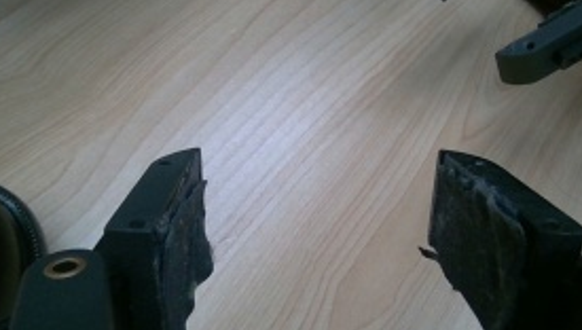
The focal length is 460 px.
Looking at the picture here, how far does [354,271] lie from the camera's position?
0.636 feet

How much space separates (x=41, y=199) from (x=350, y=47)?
170 mm

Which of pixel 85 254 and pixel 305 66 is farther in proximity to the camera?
pixel 305 66

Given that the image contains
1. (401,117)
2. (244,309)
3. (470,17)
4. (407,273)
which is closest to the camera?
(244,309)

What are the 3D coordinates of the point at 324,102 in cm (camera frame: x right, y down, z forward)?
(1.7, -3.1, 23.2)

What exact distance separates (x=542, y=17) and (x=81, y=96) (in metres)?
0.279

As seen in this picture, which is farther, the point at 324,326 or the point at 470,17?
the point at 470,17

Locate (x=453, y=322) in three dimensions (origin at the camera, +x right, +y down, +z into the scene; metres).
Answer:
(0.068, 0.066, 0.193)

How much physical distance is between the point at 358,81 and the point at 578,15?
100 mm

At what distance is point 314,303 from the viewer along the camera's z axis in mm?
184

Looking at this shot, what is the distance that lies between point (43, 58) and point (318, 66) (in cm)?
13.4

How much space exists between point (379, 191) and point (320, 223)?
3.4 cm

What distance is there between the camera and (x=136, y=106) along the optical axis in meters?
0.209

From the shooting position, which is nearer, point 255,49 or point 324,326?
point 324,326

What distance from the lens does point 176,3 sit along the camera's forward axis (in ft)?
0.795

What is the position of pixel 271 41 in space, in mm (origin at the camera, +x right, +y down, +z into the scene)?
(-10, -65, 243)

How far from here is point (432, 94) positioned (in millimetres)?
250

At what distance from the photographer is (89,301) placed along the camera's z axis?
6.1cm

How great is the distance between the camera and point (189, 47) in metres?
0.231

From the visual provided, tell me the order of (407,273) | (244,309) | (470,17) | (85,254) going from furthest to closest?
(470,17)
(407,273)
(244,309)
(85,254)

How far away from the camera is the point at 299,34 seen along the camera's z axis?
250 millimetres

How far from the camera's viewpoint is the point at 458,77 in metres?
0.259

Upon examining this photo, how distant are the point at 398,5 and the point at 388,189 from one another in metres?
0.124
